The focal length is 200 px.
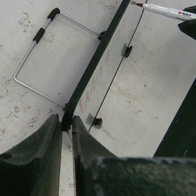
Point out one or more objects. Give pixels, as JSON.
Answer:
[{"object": "wire stand", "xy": [26, 57]}]

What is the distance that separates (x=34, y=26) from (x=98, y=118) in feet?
0.658

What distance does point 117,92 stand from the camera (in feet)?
1.281

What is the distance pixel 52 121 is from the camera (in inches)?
4.79

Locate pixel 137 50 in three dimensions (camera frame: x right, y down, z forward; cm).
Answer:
(8.2, -10.1, 43.1)

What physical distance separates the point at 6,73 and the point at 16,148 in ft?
0.828

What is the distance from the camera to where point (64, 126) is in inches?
5.00

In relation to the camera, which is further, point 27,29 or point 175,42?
point 175,42

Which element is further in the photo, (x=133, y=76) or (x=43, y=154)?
(x=133, y=76)

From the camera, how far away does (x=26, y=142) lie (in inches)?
3.48

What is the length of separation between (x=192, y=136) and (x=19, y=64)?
394 millimetres

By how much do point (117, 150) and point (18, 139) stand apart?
18.0cm

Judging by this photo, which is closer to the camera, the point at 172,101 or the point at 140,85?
the point at 140,85

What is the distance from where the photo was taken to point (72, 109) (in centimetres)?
12.5

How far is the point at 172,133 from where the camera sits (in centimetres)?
43.7

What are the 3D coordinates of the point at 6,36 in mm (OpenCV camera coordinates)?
(-152, -101, 307)

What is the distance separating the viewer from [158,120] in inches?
16.75

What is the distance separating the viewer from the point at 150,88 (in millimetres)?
430
